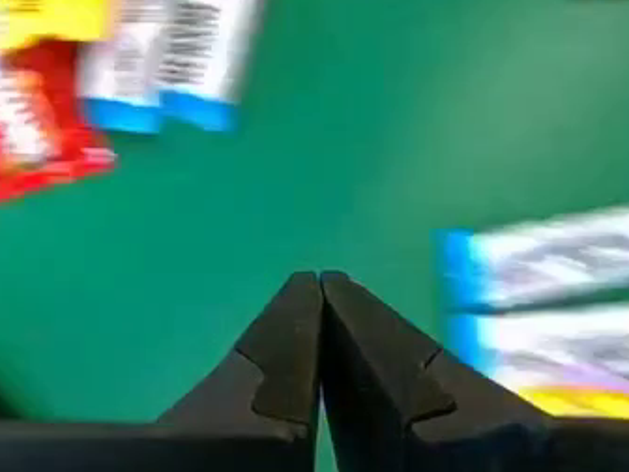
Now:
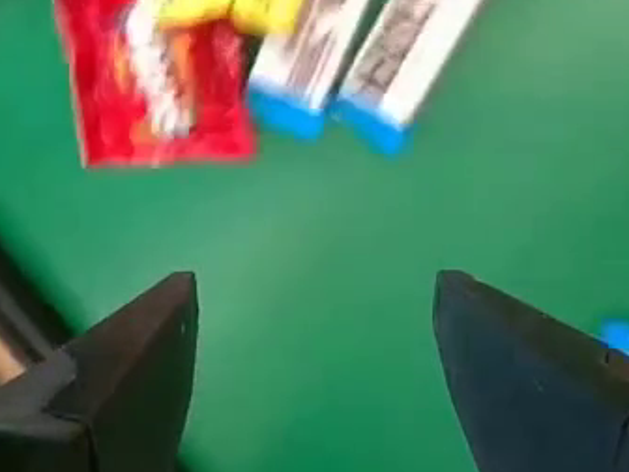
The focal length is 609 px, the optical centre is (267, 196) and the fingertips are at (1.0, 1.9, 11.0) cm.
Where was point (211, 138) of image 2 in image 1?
[68, 159]
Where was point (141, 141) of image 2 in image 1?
[7, 173]
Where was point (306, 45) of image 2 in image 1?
[123, 55]
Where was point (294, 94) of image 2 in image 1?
[126, 94]
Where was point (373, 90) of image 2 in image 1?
[191, 84]
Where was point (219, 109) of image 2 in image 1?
[70, 132]
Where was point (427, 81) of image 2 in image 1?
[236, 68]
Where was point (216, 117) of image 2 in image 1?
[68, 139]
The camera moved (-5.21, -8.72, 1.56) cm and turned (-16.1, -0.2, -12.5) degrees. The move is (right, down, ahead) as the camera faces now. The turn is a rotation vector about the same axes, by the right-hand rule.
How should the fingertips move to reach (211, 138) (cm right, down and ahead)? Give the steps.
In image 1: (68, 159)
Lens distortion: small
Without the rotation = (68, 159) rotated by (16.1, 0.2, 12.5) degrees = (90, -65)
Disparity in y = -65 − 138 = -203 px
Pixels from centre = -65 − 196 = -261 px
Depth = (focal length × move down − pixels from centre × move ahead) ÷ disparity = (609 × (-8.72) − (-261) × 1.56) ÷ (-203) = (-5310.48 − (-407.16)) ÷ (-203) = -4903.32 ÷ (-203) = 24.2 cm
Right of the camera = (x − centre x) × depth ÷ focal length = (211 − 267) × 24.2 ÷ 609 = -2.2 cm
Down from the camera = (y − centre y) × depth ÷ focal length = (138 − 196) × 24.2 ÷ 609 = -2.3 cm
Offset = (right, down, depth) − fingertips = (-2.2, -2.3, 24.2) − (1.0, 1.9, 11.0) = (-3.2, -4.2, 13.2) cm
Is that point where the fingertips would close? no
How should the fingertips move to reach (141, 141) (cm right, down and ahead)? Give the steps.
In image 1: (7, 173)
Lens distortion: small
Without the rotation = (7, 173) rotated by (16.1, 0.2, 12.5) degrees = (24, -64)
Disparity in y = -64 − 141 = -205 px
Pixels from centre = -64 − 196 = -260 px
Depth = (focal length × move down − pixels from centre × move ahead) ÷ disparity = (609 × (-8.72) − (-260) × 1.56) ÷ (-205) = (-5310.48 − (-405.6)) ÷ (-205) = -4904.88 ÷ (-205) = 23.9 cm
Right of the camera = (x − centre x) × depth ÷ focal length = (141 − 267) × 23.9 ÷ 609 = -4.9 cm
Down from the camera = (y − centre y) × depth ÷ focal length = (141 − 196) × 23.9 ÷ 609 = -2.2 cm
Offset = (right, down, depth) − fingertips = (-4.9, -2.2, 23.9) − (1.0, 1.9, 11.0) = (-5.9, -4.1, 12.9) cm
Is that point where the fingertips would close? no
